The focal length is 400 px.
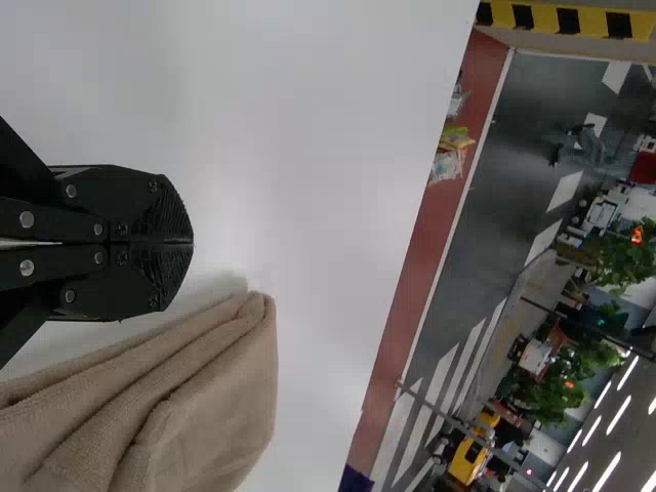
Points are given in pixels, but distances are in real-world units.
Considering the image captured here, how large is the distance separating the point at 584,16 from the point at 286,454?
197.6 cm

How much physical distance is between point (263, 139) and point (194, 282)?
122 millimetres

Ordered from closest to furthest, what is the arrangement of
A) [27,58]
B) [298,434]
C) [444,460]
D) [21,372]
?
[27,58]
[21,372]
[298,434]
[444,460]

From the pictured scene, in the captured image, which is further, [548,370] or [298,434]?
[548,370]

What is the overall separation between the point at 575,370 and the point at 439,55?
484.31 inches

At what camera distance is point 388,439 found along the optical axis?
4400 mm

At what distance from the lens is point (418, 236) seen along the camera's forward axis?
2.730 metres

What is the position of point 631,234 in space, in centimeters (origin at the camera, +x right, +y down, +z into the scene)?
(642.6, -16.5, 840.1)

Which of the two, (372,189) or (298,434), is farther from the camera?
(298,434)

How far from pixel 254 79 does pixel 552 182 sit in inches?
238.32

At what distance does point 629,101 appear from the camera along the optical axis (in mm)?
8035

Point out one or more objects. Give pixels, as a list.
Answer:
- towel (205, 411)

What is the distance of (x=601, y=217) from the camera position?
7.989 metres

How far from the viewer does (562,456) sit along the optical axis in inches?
387.94

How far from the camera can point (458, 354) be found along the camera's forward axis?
17.244 ft

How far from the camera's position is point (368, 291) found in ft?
1.775

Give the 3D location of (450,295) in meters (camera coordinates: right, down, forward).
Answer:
(1.188, 0.518, 3.880)

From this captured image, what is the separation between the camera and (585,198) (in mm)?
8505
